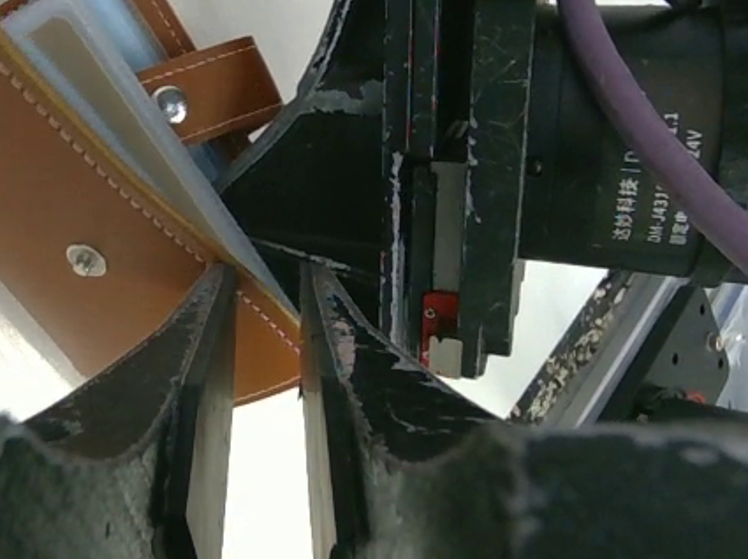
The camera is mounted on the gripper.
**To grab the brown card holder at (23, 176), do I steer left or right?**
Left.

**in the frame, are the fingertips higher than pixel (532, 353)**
Yes.

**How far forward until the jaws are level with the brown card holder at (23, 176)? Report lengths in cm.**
Approximately 1.3 centimeters.

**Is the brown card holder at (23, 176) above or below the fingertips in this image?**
Above.

